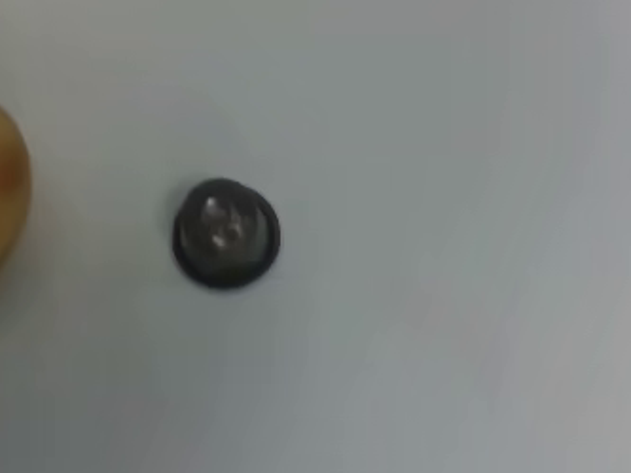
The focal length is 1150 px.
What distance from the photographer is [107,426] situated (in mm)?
354

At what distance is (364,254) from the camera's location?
372 millimetres

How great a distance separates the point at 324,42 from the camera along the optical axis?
39.5 cm

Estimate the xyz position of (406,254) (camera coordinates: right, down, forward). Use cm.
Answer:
(2.9, 0.6, 37.2)

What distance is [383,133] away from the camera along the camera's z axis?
385 millimetres

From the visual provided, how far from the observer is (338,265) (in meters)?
0.371

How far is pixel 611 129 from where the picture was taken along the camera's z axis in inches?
15.21

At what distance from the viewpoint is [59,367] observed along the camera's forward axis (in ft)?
1.180

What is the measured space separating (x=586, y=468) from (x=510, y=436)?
25 mm

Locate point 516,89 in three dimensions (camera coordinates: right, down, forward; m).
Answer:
(0.068, -0.050, 0.390)

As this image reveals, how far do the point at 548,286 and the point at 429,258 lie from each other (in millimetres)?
39

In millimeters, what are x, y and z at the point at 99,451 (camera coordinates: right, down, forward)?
(-66, 65, 352)

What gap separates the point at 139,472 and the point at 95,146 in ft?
0.353

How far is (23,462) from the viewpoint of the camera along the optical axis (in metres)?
0.351

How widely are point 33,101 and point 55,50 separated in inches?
0.78

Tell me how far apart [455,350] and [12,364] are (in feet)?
0.453

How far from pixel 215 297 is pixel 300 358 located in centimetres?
3.4

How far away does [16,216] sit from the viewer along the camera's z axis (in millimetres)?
341
